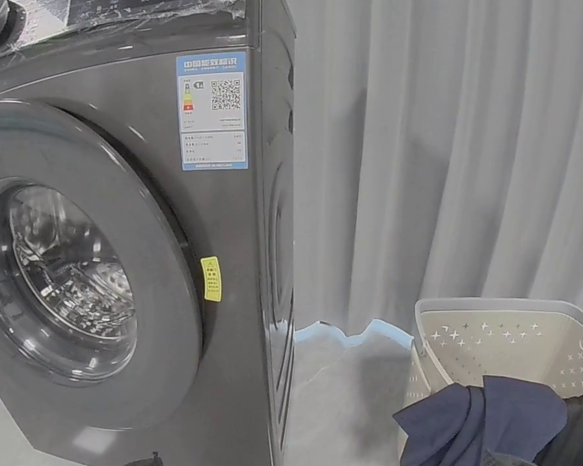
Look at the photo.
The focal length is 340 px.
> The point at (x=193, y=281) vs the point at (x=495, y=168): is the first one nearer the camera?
yep
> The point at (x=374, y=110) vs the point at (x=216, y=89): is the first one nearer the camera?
nope
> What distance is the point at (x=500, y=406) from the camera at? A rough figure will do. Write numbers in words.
thirty-three centimetres
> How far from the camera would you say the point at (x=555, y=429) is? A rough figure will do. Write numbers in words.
thirty-two centimetres
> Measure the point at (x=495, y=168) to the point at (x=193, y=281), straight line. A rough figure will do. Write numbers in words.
eighty-five centimetres
